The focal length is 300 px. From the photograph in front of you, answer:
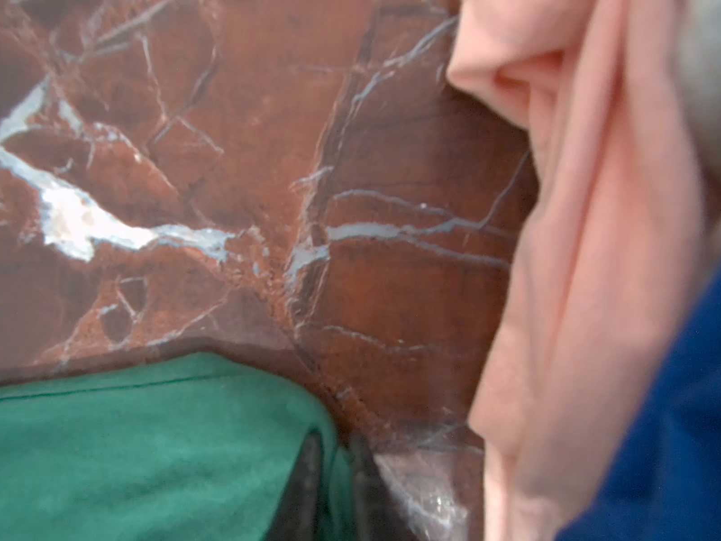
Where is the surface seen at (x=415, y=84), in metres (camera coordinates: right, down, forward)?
(0.015, -0.050, 0.091)

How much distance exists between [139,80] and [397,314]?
10.5cm

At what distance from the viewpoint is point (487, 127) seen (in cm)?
9.2

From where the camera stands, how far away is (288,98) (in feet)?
0.296

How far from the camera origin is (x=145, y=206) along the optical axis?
92 mm

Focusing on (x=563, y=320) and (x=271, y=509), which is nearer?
(x=563, y=320)

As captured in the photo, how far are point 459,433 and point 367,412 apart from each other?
30 millimetres

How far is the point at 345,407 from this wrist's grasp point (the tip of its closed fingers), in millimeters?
12

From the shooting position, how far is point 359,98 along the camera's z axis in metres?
0.091

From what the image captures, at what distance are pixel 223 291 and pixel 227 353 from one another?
0.019 m

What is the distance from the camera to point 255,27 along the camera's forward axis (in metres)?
0.088

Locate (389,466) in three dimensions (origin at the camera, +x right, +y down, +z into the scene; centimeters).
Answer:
(0.9, 6.0, 10.0)

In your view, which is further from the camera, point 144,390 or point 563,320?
point 144,390

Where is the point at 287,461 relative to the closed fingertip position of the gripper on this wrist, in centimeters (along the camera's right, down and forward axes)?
(-1.4, 0.7, 0.3)

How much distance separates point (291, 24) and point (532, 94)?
2.73 inches

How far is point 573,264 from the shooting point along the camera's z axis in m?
0.070

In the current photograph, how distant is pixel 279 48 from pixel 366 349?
8.9cm

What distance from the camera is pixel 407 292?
0.096 metres

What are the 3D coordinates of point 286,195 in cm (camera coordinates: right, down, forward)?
(-2.3, -2.2, 9.2)

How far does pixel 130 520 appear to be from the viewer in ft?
0.315

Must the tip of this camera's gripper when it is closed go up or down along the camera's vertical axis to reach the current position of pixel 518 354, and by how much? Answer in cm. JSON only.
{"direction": "up", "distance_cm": 3.0}

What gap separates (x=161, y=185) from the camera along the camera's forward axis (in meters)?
0.091

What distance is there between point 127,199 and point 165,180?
0.047ft

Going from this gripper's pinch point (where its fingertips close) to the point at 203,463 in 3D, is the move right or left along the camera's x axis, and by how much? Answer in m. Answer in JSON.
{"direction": "left", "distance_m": 0.042}
